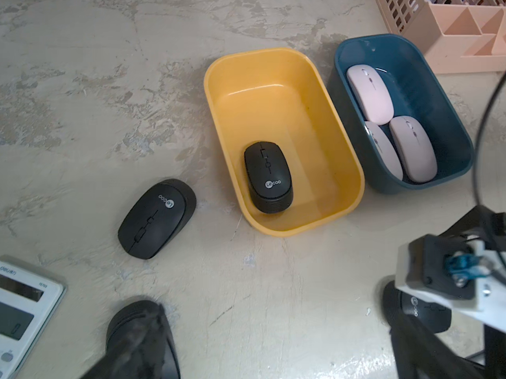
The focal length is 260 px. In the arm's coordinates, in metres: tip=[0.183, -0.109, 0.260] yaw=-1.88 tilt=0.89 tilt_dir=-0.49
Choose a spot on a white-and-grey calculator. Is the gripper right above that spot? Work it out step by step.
White-and-grey calculator: at (2, 327)
Where the gripper would land: (243, 306)
Error right in the picture ≈ -0.234 m
Error up in the picture ≈ -0.015 m
Picture right, in the arm's axes = (cos(yaw), sin(yaw)) = (cos(-1.88), sin(-1.88)) = (-0.304, -0.953)
Picture up, in the arm's axes = (-sin(yaw), cos(yaw)) = (0.953, -0.304)
Move = error right * picture right + error up * picture up = -0.234 * (-0.304, -0.953) + (-0.015) * (0.953, -0.304) = (0.057, 0.228) m
Goal = tip + move = (0.183, -0.109) + (0.057, 0.228) = (0.240, 0.119) m
Distance to move = sqrt(0.057^2 + 0.228^2) = 0.235 m
Lined up (within 0.02 m)? 0.235 >= 0.02, so no
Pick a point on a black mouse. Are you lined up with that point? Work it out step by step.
Black mouse: at (161, 213)
Where the gripper would land: (243, 306)
Error right in the picture ≈ -0.102 m
Error up in the picture ≈ 0.096 m
Picture right, in the arm's axes = (cos(yaw), sin(yaw)) = (cos(-1.88), sin(-1.88)) = (-0.304, -0.953)
Picture up, in the arm's axes = (-sin(yaw), cos(yaw)) = (0.953, -0.304)
Move = error right * picture right + error up * picture up = -0.102 * (-0.304, -0.953) + 0.096 * (0.953, -0.304) = (0.122, 0.068) m
Goal = tip + move = (0.183, -0.109) + (0.122, 0.068) = (0.305, -0.041) m
Distance to move = sqrt(0.122^2 + 0.068^2) = 0.140 m
Lined up (within 0.02 m)? 0.140 >= 0.02, so no
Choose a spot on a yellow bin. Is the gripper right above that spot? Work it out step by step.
Yellow bin: at (269, 100)
Where the gripper would land: (243, 306)
Error right in the picture ≈ 0.024 m
Error up in the picture ≈ 0.280 m
Picture right, in the arm's axes = (cos(yaw), sin(yaw)) = (cos(-1.88), sin(-1.88)) = (-0.304, -0.953)
Picture up, in the arm's axes = (-sin(yaw), cos(yaw)) = (0.953, -0.304)
Move = error right * picture right + error up * picture up = 0.024 * (-0.304, -0.953) + 0.280 * (0.953, -0.304) = (0.260, -0.108) m
Goal = tip + move = (0.183, -0.109) + (0.260, -0.108) = (0.443, -0.217) m
Distance to move = sqrt(0.260^2 + (-0.108)^2) = 0.282 m
Lined up (within 0.02 m)? 0.282 >= 0.02, so no
